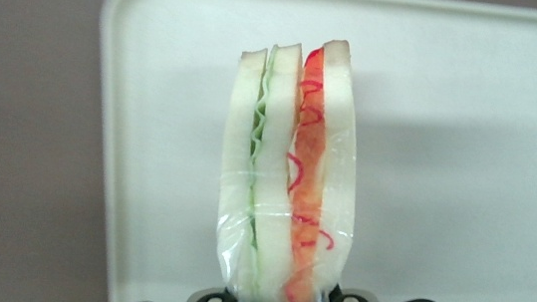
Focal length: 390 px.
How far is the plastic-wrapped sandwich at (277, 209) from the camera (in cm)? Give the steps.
True size: about 4.4 cm
Endpoints: (219, 208), (352, 212)
Size in the image = sqrt((352 - 219)^2 + (212 - 208)^2) = 133 px
Depth = focal length * true size / size in the image = 390 * 4.4 / 133 = 12.9 cm
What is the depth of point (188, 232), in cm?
26.3
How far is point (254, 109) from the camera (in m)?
0.14
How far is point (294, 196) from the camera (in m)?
0.13
